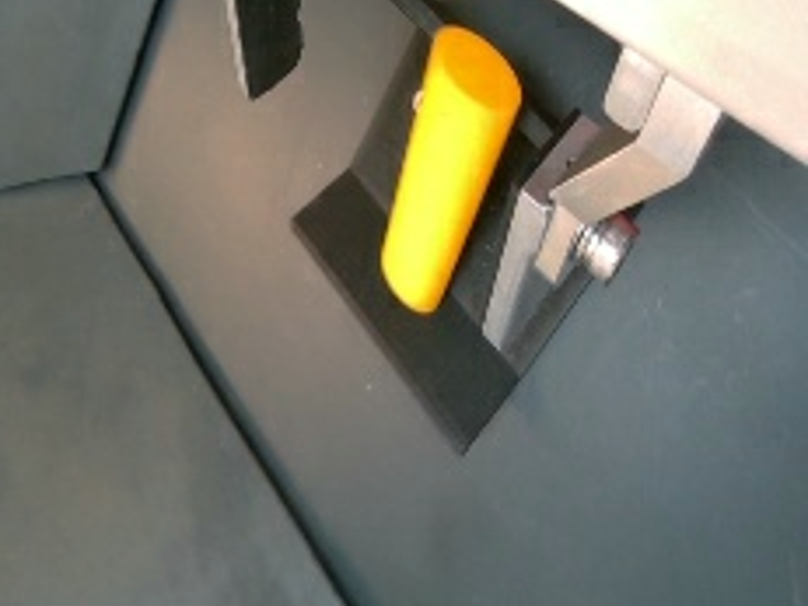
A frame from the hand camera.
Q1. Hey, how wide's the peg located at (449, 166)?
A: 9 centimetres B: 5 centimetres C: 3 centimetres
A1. C

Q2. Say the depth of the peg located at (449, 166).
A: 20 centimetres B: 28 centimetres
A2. A

